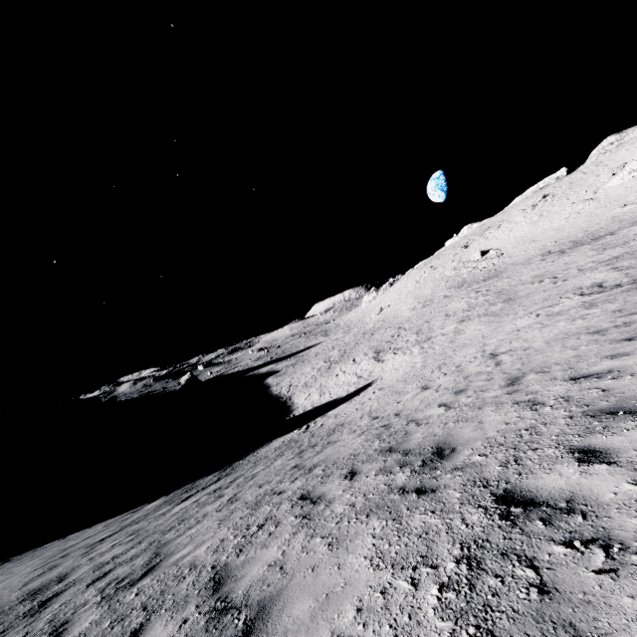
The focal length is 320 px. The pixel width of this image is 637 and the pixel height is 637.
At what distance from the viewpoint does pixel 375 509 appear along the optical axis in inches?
180

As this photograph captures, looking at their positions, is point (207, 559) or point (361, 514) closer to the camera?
point (361, 514)

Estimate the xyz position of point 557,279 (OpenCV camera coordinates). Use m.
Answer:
(17.31, -2.84, 23.03)

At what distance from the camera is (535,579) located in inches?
92.1

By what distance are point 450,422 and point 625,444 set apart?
3.99 meters

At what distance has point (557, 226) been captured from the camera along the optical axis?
144ft

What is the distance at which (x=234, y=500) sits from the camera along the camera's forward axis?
908 cm

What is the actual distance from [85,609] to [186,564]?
1827 millimetres

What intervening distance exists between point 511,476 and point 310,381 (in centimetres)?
3657

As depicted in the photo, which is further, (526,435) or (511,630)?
(526,435)

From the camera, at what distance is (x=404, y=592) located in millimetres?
2770

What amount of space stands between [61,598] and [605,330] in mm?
14258

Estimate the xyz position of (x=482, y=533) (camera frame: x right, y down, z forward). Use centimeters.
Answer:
(158, 209, 308)

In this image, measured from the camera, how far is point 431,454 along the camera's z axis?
229 inches

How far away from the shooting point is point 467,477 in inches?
172

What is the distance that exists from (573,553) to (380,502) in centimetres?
268

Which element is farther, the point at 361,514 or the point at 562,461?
the point at 361,514

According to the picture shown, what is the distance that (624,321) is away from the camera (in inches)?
341

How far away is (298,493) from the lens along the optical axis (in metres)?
6.86

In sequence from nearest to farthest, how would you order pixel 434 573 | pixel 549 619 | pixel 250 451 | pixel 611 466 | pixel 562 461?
1. pixel 549 619
2. pixel 434 573
3. pixel 611 466
4. pixel 562 461
5. pixel 250 451

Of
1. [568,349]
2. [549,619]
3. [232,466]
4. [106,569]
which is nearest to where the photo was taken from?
[549,619]

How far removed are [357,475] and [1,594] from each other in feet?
34.9

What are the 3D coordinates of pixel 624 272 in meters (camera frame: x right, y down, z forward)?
(15.23, -2.30, 15.85)
